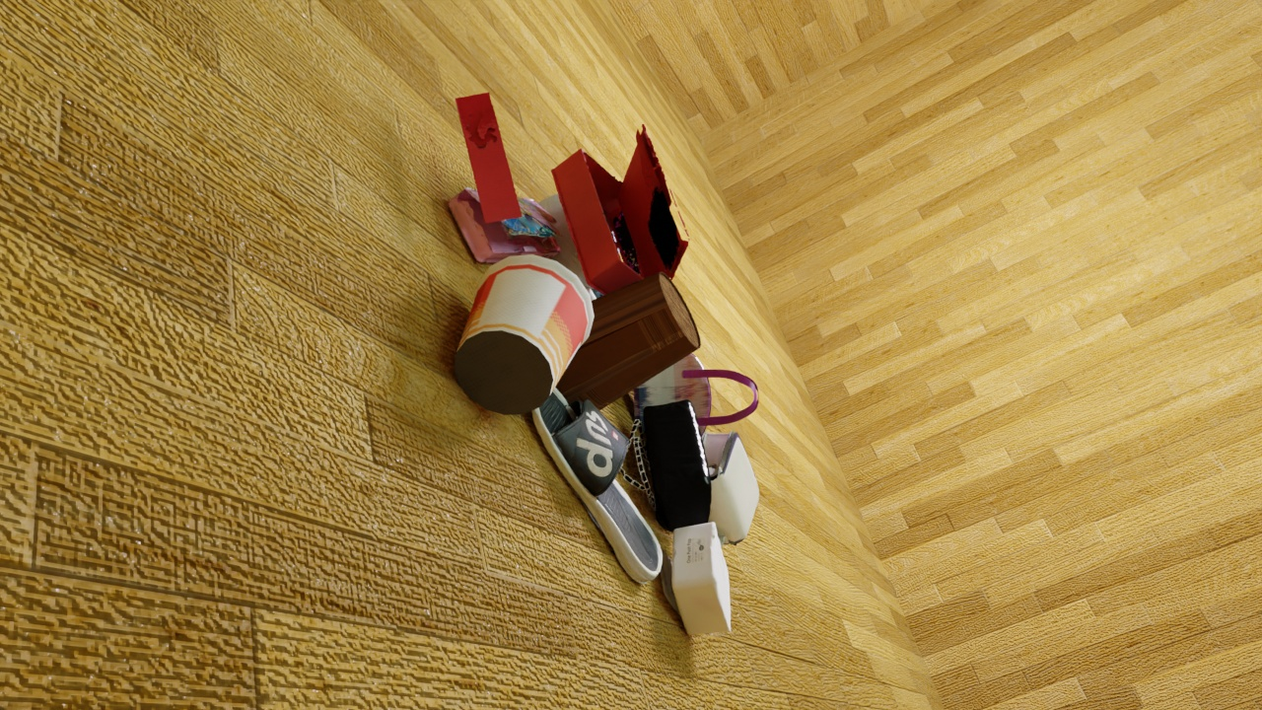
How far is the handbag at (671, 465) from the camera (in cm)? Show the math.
Opposite edges: (664, 404), (687, 527)
Real size ≈ 16.3 cm
Size in pixels = √((687 - 664)² + (527 - 404)²) = 125 px
Focal length ≈ 900 px
Distance from the camera = focal length × real size / size in pixels = 900 × 16.3 / 125 = 117.4 cm
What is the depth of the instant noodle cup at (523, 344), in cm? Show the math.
Opposite edges: (557, 261), (484, 408)
Real size ≈ 16.0 cm
Size in pixels = √((557 - 484)² + (408 - 261)²) = 164 px
Distance from the camera = focal length × real size / size in pixels = 900 × 16.0 / 164 = 87.8 cm
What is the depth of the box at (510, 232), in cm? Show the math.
Opposite edges: (455, 222), (556, 223)
Real size ≈ 12.4 cm
Size in pixels = √((556 - 455)² + (223 - 222)²) = 101 px
Distance from the camera = focal length × real size / size in pixels = 900 × 12.4 / 101 = 110.5 cm
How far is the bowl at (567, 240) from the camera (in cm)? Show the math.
Opposite edges: (550, 196), (597, 296)
Real size ≈ 15.9 cm
Size in pixels = √((597 - 550)² + (296 - 196)²) = 110 px
Distance from the camera = focal length × real size / size in pixels = 900 × 15.9 / 110 = 130.1 cm
